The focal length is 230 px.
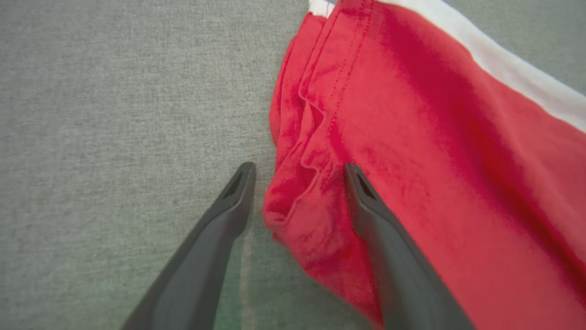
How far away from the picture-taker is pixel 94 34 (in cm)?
11.2

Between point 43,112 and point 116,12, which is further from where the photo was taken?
point 116,12

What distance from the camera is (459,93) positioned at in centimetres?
10.7

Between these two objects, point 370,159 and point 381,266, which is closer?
point 381,266

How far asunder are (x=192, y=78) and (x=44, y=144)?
69mm

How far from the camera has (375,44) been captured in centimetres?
12.1

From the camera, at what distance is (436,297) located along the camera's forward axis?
0.175 feet

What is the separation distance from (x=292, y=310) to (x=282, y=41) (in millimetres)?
130

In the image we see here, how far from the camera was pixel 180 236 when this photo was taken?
8.7 centimetres

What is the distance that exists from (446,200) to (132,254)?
0.13 metres

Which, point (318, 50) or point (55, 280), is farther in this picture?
point (318, 50)

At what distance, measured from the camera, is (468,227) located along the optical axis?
0.10 m

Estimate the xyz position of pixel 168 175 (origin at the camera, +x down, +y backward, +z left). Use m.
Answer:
(0.008, -0.093, 0.052)

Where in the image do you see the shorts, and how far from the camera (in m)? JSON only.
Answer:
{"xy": [412, 137], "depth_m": 0.109}

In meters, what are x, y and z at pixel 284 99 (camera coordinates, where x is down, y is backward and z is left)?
(-0.028, -0.108, 0.004)

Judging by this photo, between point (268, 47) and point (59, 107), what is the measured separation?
0.339ft

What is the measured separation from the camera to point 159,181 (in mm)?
92

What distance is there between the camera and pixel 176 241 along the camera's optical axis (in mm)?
86
